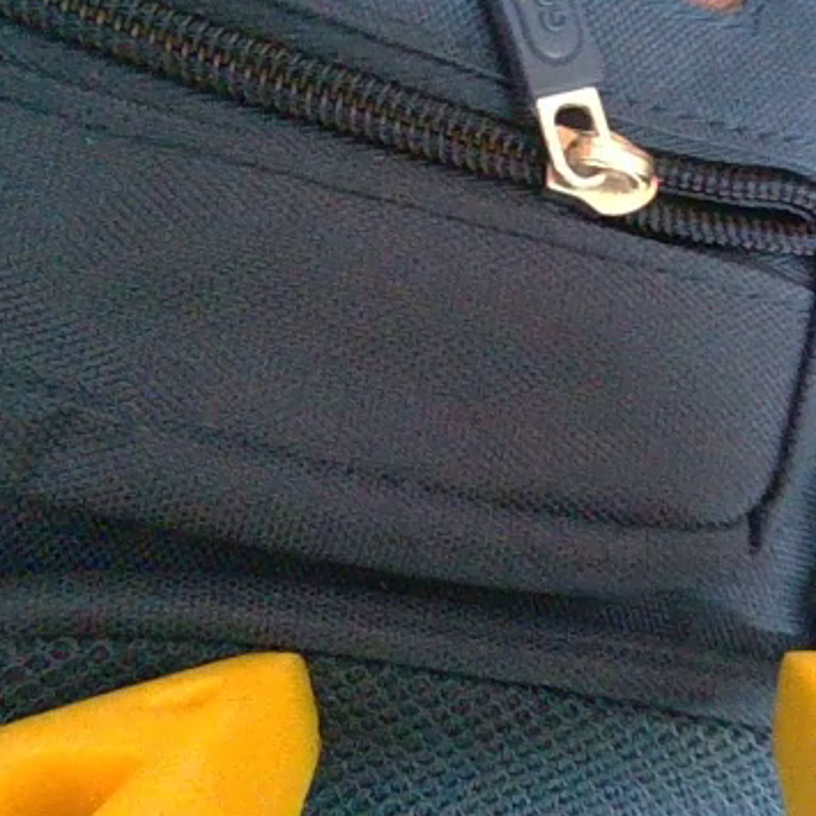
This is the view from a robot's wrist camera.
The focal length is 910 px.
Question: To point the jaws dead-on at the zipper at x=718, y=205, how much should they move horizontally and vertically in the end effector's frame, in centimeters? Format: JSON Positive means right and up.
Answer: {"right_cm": 2.1, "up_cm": 4.1}

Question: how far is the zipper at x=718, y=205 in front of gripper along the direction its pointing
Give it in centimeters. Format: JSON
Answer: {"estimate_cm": 3.6}

